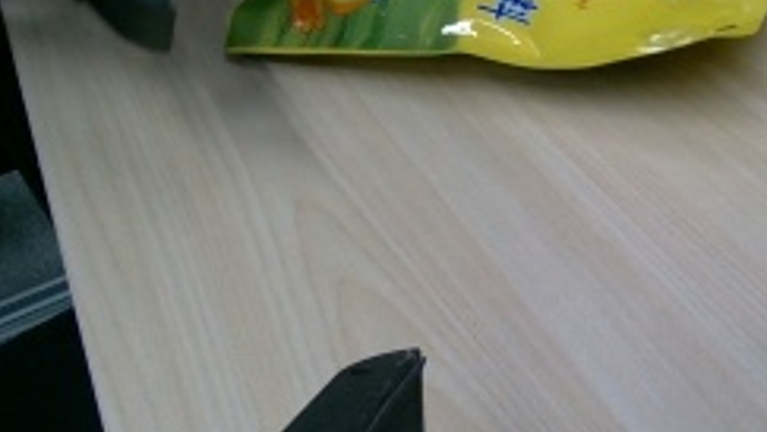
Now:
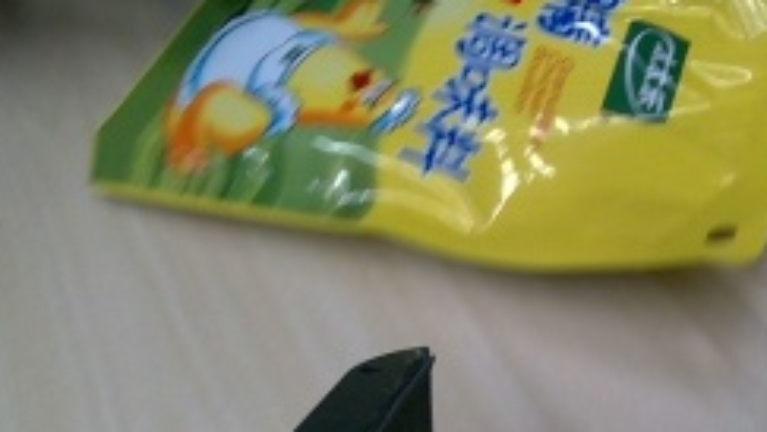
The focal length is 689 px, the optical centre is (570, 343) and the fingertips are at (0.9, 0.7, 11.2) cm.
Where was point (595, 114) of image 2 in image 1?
out of view
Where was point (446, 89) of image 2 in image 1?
out of view
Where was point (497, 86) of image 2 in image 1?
out of view
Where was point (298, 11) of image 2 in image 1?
out of view
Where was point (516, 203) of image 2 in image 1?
[567, 37]
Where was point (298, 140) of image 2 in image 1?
[396, 2]
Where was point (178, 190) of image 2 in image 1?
[299, 45]
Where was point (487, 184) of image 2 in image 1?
[545, 27]
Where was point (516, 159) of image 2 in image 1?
[566, 10]
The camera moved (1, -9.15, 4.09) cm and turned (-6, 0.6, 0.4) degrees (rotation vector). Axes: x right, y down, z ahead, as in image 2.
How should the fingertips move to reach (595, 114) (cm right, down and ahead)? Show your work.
Match in image 1: out of view, so can't triangulate
Depth ≈ 19.2 cm
Right of the camera = (x - centre x) * depth / focal length = (595 - 570) * 19.2 / 689 = 0.7 cm
Down from the camera = (y - centre y) * depth / focal length = (114 - 343) * 19.2 / 689 = -6.4 cm
From the fingertips = (right, down, depth) - fingertips = (0.7, -6.4, 19.2) - (0.9, 0.7, 11.2) = (-0.2, -7.1, 8.0) cm
Between the fingers? no
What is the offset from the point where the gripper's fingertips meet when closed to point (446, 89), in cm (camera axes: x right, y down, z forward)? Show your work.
Match in image 1: out of view, so can't triangulate
Depth ≈ 19.4 cm
Right of the camera = (x - centre x) * depth / focal length = (446 - 570) * 19.4 / 689 = -3.5 cm
Down from the camera = (y - centre y) * depth / focal length = (89 - 343) * 19.4 / 689 = -7.2 cm
From the fingertips = (right, down, depth) - fingertips = (-3.5, -7.2, 19.4) - (0.9, 0.7, 11.2) = (-4.4, -7.9, 8.2) cm
Between the fingers? no
